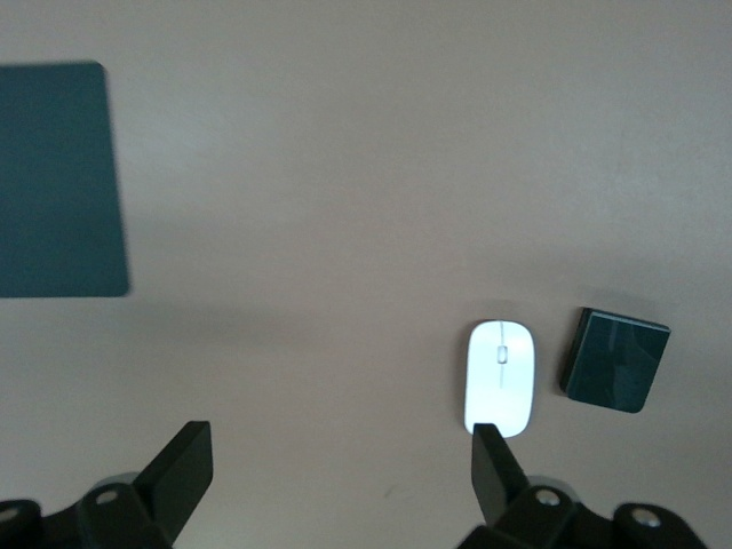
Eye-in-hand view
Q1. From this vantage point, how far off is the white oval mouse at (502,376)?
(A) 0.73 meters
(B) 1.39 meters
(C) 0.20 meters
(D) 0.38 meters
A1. D

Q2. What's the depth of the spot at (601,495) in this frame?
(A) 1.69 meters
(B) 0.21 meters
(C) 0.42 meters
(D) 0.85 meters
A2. C

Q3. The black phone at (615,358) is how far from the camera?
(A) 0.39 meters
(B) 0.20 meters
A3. A

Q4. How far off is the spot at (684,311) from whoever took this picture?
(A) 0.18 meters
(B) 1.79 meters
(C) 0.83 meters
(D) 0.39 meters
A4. D

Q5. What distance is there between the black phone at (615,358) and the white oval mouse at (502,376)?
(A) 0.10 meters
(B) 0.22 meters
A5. A

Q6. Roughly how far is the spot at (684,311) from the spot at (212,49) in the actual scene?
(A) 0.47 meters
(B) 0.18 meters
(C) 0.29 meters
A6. A

